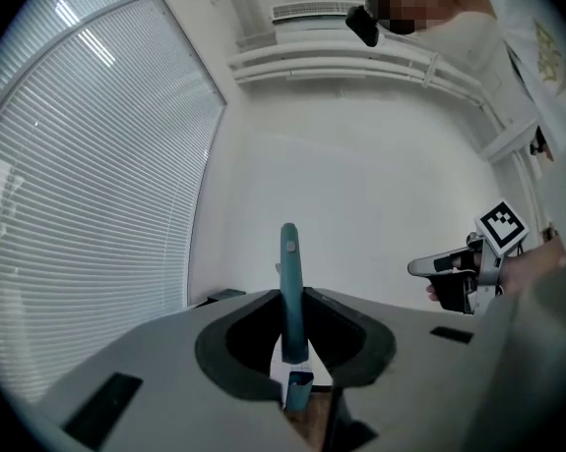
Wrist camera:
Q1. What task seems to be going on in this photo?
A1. A gripper seems to be holding or moving a slim teal object.

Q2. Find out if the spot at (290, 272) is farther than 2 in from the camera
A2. Yes

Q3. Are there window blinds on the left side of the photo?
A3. Yes

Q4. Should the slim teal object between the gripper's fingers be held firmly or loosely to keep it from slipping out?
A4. Firmly

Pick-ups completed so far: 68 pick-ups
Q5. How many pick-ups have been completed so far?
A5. 68 pick-ups

